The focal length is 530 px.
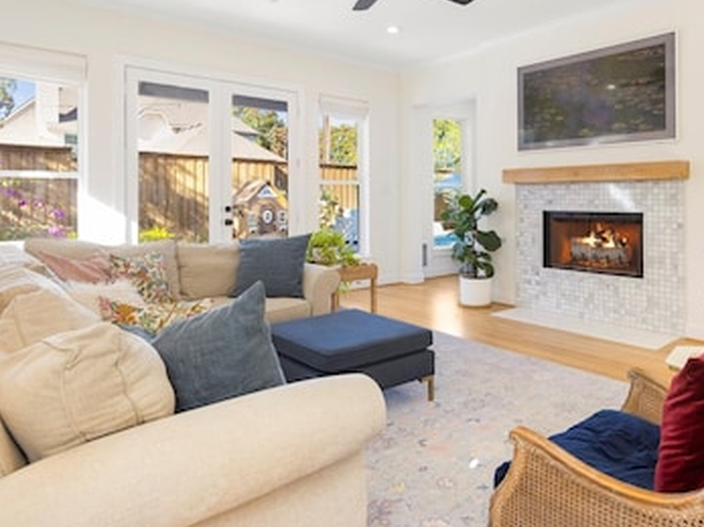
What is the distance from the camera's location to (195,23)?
477 centimetres

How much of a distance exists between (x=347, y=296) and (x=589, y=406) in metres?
3.44

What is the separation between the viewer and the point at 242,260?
3.68 metres

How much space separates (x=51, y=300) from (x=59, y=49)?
12.0ft

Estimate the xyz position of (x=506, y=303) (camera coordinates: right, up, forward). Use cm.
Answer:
(161, -38, 540)

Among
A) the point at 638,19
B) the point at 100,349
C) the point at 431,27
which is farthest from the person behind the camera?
the point at 431,27

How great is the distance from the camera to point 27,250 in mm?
3240

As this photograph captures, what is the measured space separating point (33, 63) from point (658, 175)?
4.87 metres

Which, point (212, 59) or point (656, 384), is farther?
point (212, 59)

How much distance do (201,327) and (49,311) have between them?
35 centimetres

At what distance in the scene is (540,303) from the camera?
16.4ft

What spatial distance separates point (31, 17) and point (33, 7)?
0.08m

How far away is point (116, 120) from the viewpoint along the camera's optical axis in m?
4.50

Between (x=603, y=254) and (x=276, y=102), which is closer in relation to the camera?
(x=603, y=254)

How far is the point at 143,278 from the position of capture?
3308mm

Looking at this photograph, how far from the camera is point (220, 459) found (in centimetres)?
121

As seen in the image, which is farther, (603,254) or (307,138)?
(307,138)

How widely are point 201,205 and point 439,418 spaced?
3254 mm

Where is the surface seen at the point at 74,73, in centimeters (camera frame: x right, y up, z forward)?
(-219, 154, 430)

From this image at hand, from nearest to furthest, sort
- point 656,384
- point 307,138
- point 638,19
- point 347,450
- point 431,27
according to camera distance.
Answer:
point 347,450, point 656,384, point 638,19, point 431,27, point 307,138

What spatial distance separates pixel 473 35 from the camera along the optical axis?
4.91 meters

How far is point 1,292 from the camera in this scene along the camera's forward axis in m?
1.67

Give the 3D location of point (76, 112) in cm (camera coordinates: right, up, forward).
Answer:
(-220, 125, 441)
